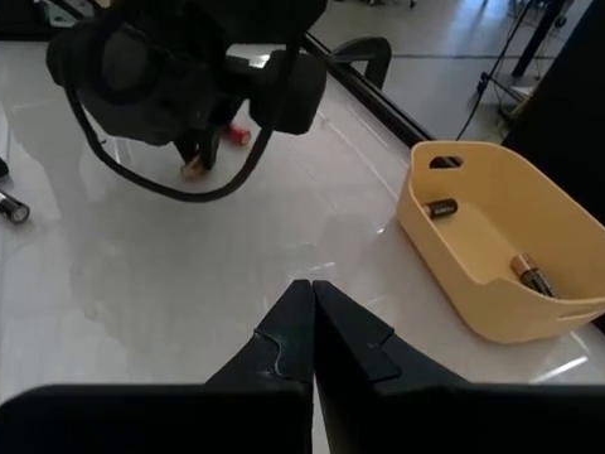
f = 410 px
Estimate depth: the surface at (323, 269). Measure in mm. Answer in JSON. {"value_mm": 289}
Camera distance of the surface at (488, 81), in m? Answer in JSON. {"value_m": 2.940}
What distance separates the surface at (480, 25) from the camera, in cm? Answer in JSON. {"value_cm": 419.4}
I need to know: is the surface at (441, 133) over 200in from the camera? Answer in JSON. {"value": false}
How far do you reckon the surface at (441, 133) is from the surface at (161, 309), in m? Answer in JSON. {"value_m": 2.332}
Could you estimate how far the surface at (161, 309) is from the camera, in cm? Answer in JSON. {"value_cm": 23.6}
